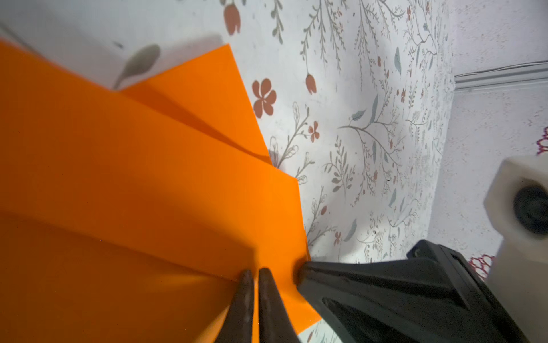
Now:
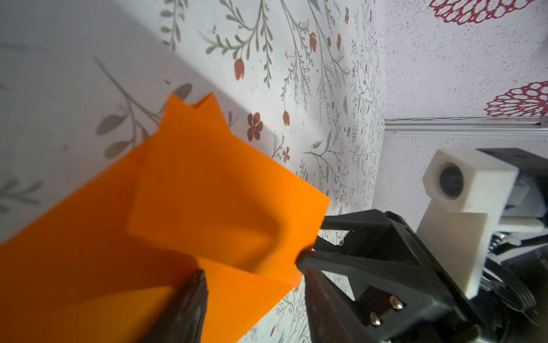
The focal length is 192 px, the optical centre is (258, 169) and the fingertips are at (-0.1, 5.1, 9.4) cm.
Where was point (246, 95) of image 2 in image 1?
[247, 56]
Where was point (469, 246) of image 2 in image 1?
out of view
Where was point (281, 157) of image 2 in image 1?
[307, 135]
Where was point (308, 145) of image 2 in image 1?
[345, 117]
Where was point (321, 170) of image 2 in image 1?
[366, 147]
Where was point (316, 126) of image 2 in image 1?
[355, 91]
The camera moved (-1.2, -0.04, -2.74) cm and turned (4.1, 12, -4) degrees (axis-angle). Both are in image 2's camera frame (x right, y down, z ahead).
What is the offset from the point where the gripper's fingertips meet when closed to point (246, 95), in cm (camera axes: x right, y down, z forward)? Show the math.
In image 1: (247, 56)
Lens distortion: small
Without the rotation = (247, 56) rotated by (-4.1, -12, 4) degrees = (214, 69)
Disparity in x = 214 - 246 = -32 px
Pixels from centre = 214 - 258 = -44 px
Depth = (focal length × move right - pixels from centre × move ahead) / disparity = (192 × (-1.2) - (-44) × (-2.74)) / (-32) = (-230.4 - 120.56) / (-32) = -350.96 / (-32) = 11.0 cm
Right of the camera ≈ -0.7 cm
Down from the camera ≈ -4.0 cm
Offset = (right, down, depth) - fingertips = (-0.7, -4.0, 11.0) - (-0.1, 5.1, 9.4) = (-0.6, -9.1, 1.6) cm
Between the fingers? no
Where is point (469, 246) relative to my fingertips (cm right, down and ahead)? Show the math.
In image 1: out of view, so can't triangulate
Depth by eye ≈ 12.0 cm
Right of the camera ≈ 13.3 cm
Down from the camera ≈ 4.5 cm
Offset = (right, down, depth) - fingertips = (13.3, 4.5, 12.0) - (-0.1, 5.1, 9.4) = (13.4, -0.6, 2.6) cm
Between the fingers? no
